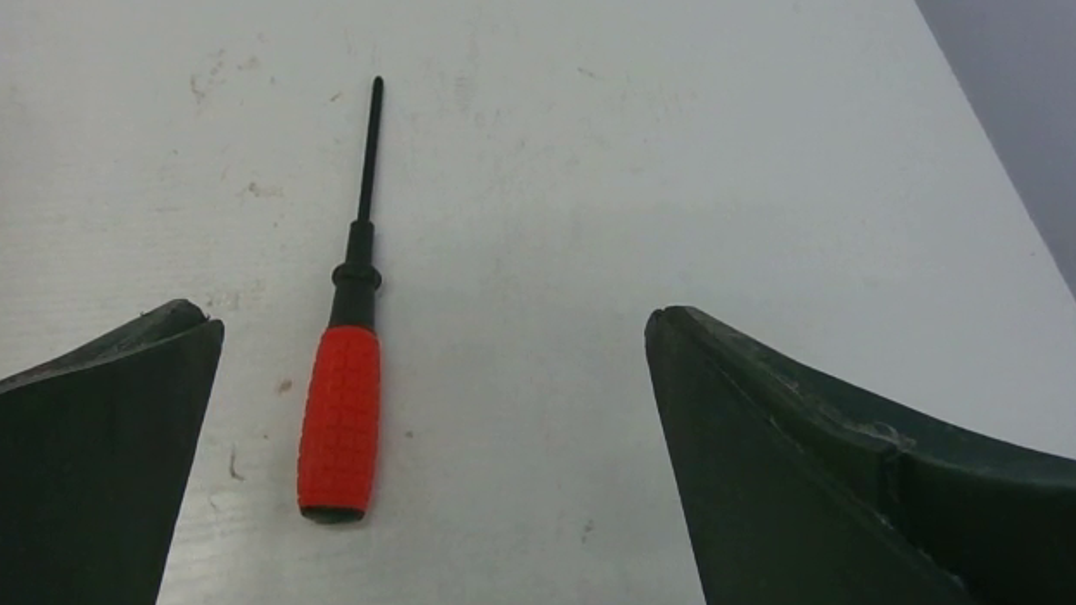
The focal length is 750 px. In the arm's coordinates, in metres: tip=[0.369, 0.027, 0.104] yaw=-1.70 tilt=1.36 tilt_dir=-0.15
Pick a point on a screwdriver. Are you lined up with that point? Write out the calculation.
Screwdriver: pixel (335, 448)
Spot straight below the gripper: (395, 431)
Offset right in the picture ~ -0.018 m
Offset up in the picture ~ -0.010 m
Picture right, in the arm's axes = (cos(yaw), sin(yaw)) = (cos(-1.70), sin(-1.70)) = (-0.129, -0.992)
Picture up, in the arm's axes = (-sin(yaw), cos(yaw)) = (0.992, -0.129)
Move = offset right * picture right + offset up * picture up = -0.018 * (-0.129, -0.992) + (-0.010) * (0.992, -0.129) = (-0.008, 0.019) m
Target = tip + move = (0.369, 0.027) + (-0.008, 0.019) = (0.361, 0.046) m
Distance to move = sqrt((-0.008)**2 + 0.019**2) = 0.021 m
Lined up (within 0.02 m)? 0.021 >= 0.02, so no
